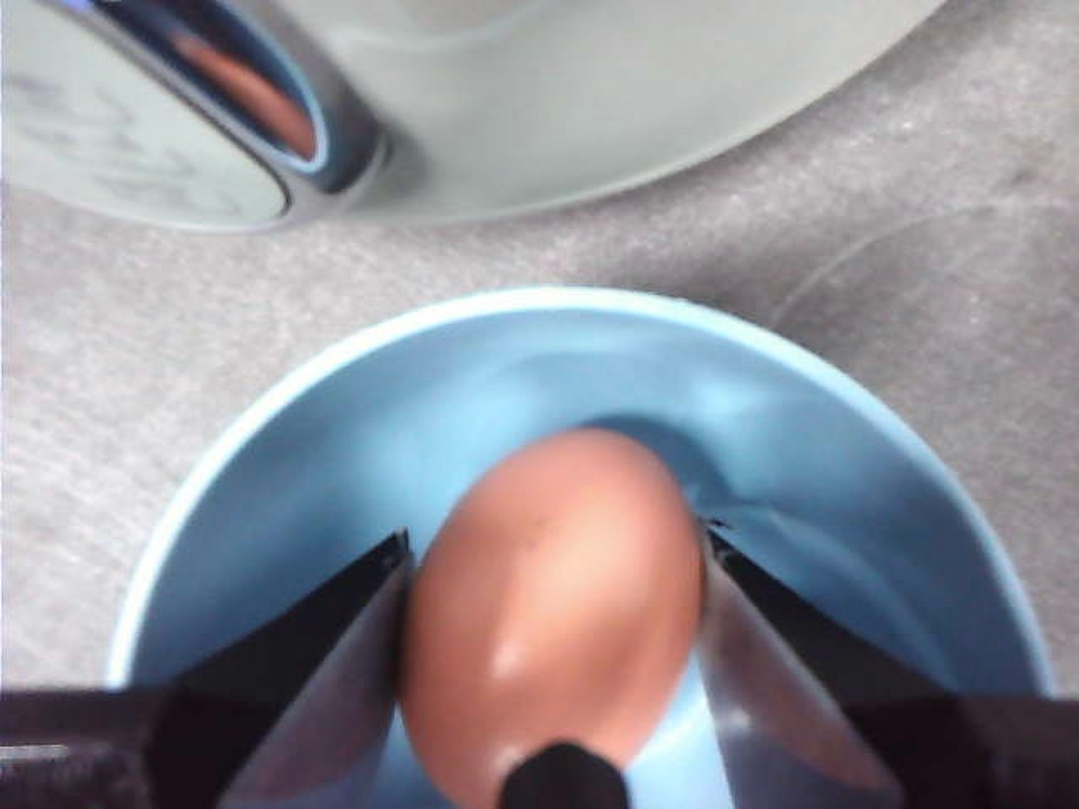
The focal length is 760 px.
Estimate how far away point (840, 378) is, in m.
0.095
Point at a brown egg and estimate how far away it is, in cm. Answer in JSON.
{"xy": [557, 597], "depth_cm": 9.9}
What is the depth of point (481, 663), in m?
0.097
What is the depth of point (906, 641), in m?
0.110
